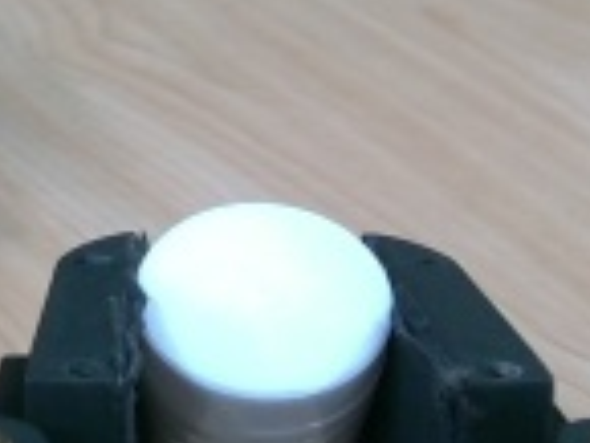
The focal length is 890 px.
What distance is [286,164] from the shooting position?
29.4cm

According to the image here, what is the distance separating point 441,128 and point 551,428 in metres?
0.236

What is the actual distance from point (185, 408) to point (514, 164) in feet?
0.737

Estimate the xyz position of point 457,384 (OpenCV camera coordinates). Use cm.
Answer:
(1.4, 1.4, 7.7)

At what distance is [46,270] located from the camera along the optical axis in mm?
259

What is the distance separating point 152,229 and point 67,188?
0.037 metres

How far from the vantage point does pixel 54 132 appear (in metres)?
0.308

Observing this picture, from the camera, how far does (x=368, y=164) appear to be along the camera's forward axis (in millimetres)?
294

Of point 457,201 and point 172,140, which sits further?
point 172,140

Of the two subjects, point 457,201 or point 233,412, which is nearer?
point 233,412

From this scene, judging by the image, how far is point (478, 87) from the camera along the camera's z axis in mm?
325

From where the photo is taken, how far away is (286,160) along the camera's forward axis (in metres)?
0.295

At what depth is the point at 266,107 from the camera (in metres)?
0.316

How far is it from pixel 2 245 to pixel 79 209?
2.7cm

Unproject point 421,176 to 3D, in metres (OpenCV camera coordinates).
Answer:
(0.039, -0.014, 0.289)

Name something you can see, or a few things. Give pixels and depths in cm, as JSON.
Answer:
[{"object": "white-capped glue stick", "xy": [254, 440], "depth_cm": 8.7}]

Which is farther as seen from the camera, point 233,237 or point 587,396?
point 587,396

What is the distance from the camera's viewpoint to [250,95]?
1.056 ft
